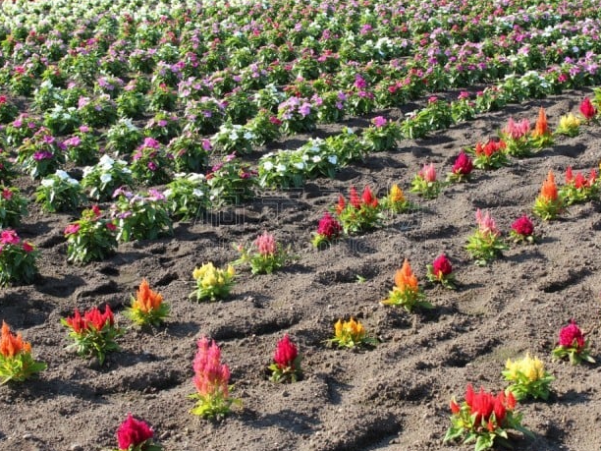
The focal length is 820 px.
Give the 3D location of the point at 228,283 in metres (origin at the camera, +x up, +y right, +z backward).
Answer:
(-0.42, -0.53, -6.03)

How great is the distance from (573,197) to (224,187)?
3.15 meters

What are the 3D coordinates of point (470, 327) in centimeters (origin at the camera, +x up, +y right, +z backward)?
(-68, 113, -548)

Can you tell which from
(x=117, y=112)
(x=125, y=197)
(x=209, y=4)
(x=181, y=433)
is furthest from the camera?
(x=209, y=4)

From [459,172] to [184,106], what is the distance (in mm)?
4552

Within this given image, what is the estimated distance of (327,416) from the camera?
4.59m

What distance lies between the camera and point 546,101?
11071 millimetres

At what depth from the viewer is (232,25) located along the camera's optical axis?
15.1m

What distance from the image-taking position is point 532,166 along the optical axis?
8.49 meters

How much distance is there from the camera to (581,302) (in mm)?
5652

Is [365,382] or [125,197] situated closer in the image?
[365,382]

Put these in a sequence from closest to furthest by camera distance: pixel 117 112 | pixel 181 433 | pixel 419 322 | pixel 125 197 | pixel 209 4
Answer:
pixel 181 433
pixel 419 322
pixel 125 197
pixel 117 112
pixel 209 4

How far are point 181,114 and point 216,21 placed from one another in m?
5.80

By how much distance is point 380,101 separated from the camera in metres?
10.8

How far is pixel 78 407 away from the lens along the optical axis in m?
4.74

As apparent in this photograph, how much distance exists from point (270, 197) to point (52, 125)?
341cm

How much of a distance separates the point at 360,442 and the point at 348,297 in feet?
5.39

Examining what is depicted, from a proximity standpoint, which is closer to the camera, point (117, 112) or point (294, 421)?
point (294, 421)

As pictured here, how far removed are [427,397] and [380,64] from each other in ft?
31.1

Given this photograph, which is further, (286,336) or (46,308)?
(46,308)

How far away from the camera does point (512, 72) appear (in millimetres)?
12615

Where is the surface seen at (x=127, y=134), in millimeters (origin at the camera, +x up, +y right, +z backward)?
(1009, -1914, -9128)

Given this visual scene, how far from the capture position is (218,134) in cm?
900
